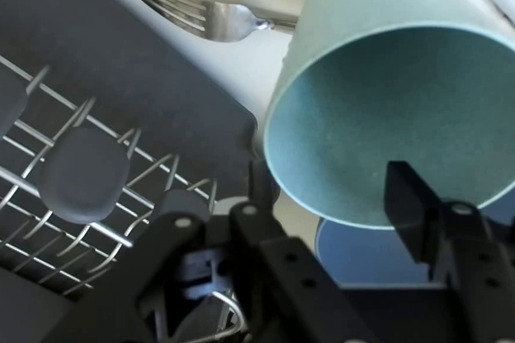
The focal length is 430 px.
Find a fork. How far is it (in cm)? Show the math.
Position in the image: (220, 21)
Opposite edges: (205, 39), (217, 1)
Size in pixels = √((217 − 205)² + (39 − 1)²) = 40 px
True size ≈ 2.5 cm
Depth = focal length × true size ÷ size in pixels = 430 × 2.5 ÷ 40 = 26.9 cm
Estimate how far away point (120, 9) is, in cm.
26.7
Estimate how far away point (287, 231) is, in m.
0.402
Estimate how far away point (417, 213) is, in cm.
13.7
